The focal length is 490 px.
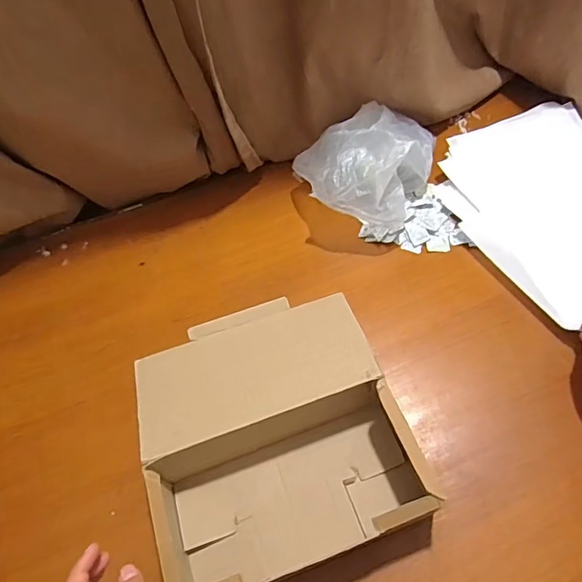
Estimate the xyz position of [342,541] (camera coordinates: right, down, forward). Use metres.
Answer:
(0.057, 0.273, 0.542)

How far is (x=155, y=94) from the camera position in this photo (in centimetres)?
63.5

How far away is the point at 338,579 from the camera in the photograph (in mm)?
525

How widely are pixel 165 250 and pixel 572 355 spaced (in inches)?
23.36

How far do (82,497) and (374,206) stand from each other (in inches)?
20.40

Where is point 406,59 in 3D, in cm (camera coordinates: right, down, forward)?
(15.9, -31.7, 65.6)

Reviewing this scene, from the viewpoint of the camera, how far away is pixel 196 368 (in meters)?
0.582

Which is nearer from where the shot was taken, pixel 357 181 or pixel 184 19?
pixel 184 19

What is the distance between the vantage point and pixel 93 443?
634 mm

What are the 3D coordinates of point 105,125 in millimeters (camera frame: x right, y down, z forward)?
(-242, -218, 653)

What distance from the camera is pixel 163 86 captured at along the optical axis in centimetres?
62.7

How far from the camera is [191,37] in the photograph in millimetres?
553

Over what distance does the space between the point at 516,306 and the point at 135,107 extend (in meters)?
0.564

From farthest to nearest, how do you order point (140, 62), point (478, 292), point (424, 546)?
point (478, 292), point (140, 62), point (424, 546)

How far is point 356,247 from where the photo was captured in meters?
0.736

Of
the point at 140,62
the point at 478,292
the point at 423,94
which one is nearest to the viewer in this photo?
the point at 140,62

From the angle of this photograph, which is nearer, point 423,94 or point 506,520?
point 506,520

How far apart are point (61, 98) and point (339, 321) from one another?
16.82 inches

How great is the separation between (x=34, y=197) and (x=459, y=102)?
704 millimetres

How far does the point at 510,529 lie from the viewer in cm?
52.4

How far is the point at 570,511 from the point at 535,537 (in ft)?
0.163

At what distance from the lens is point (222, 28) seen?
601 mm

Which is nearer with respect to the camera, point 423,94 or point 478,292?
point 478,292
